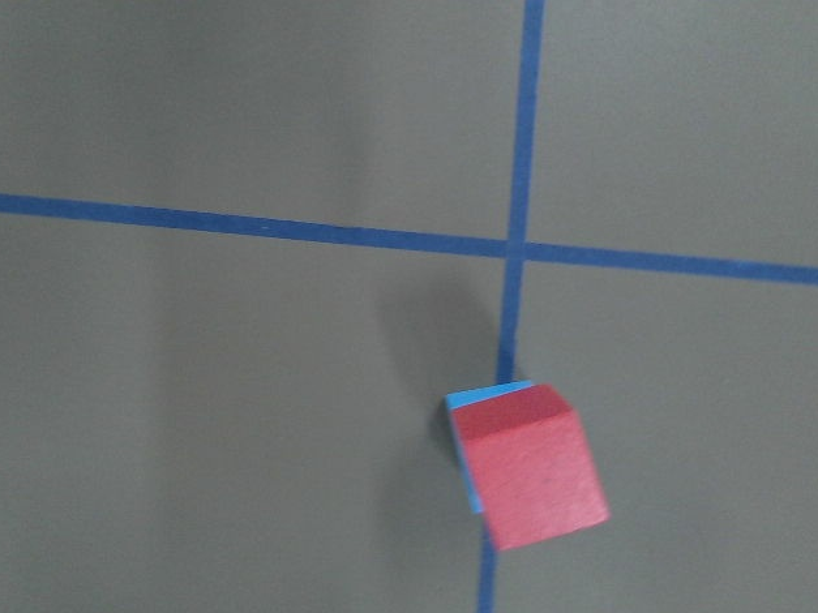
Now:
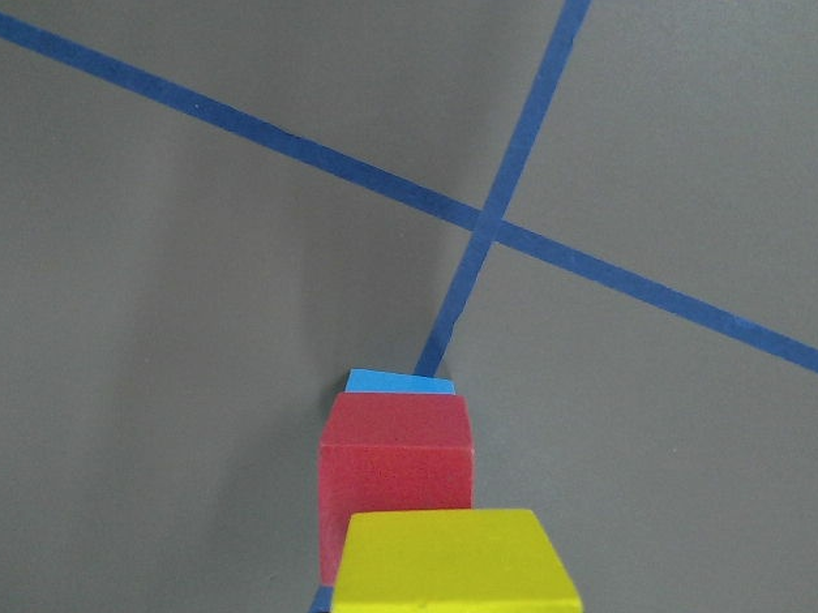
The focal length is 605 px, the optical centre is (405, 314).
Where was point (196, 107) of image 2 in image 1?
[265, 229]
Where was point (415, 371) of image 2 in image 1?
[496, 381]
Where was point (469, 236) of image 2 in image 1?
[503, 263]
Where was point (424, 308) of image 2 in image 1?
[485, 330]
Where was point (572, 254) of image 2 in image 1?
[589, 252]
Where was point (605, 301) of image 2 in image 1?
[628, 281]
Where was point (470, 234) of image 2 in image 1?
[504, 260]
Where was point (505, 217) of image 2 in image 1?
[527, 239]
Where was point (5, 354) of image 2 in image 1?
[162, 469]
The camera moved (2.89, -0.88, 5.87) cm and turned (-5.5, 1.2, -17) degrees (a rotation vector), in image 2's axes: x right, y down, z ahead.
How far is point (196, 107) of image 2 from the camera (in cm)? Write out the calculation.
Match in image 1: (265, 229)
Lens distortion: small
Without the rotation = (265, 229) rotated by (5.5, -1.2, 17) degrees = (289, 129)
Shift in x = 289 - 196 = 93 px
Pixels from centre = 289 - 405 = -116 px
Depth = (focal length * move right - pixels from centre * move ahead) / shift = (605 * 2.89 - (-116) * 5.87) / 93 = (1748.45 - (-680.92)) / 93 = 2429.37 / 93 = 26.1 cm
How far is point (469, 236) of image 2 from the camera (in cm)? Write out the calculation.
Match in image 1: (503, 263)
Lens distortion: small
Without the rotation = (503, 263) rotated by (5.5, -1.2, 17) degrees = (510, 234)
Shift in x = 510 - 469 = 41 px
Pixels from centre = 510 - 405 = 105 px
Depth = (focal length * move right - pixels from centre * move ahead) / shift = (605 * 2.89 - 105 * 5.87) / 41 = (1748.45 - 616.35) / 41 = 1132.1 / 41 = 27.6 cm
